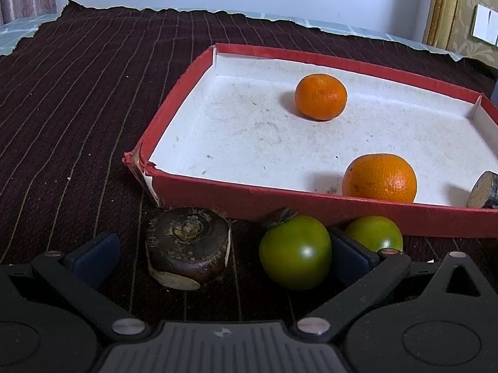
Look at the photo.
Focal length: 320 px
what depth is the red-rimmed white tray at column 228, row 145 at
~0.222 metres

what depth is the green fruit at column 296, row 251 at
~0.116 metres

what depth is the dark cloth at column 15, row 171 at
~0.189 metres

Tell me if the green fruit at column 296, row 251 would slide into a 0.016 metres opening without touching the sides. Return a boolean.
false

